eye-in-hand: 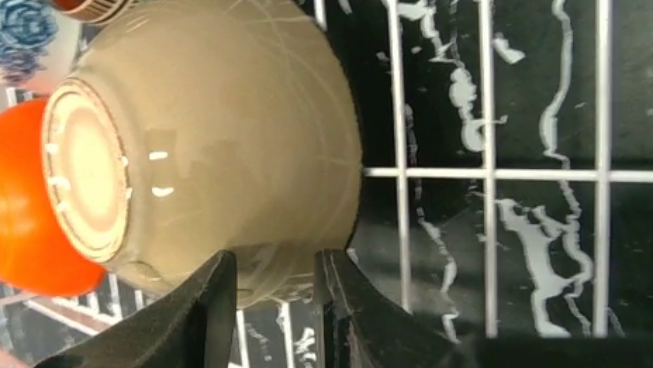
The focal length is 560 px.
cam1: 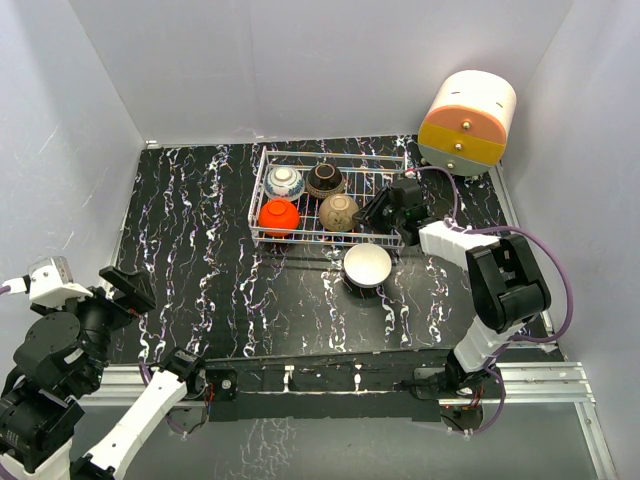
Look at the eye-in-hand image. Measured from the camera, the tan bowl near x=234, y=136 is 0.14 meters away.
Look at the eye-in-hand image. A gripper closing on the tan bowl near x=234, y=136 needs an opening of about 0.10 meters.
